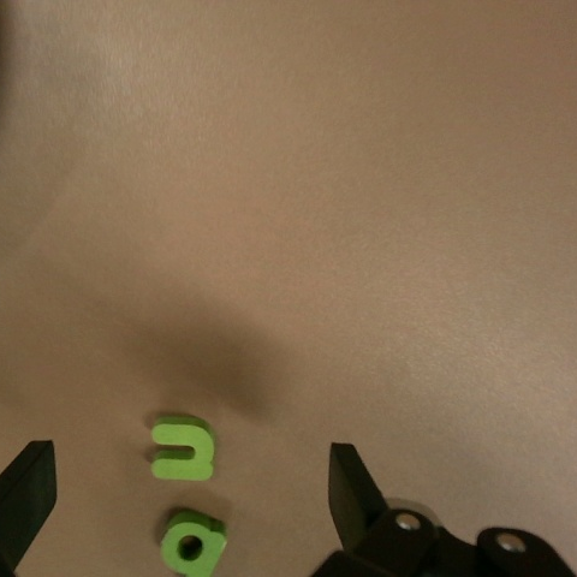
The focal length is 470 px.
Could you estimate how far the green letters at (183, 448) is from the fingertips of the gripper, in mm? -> 25 millimetres
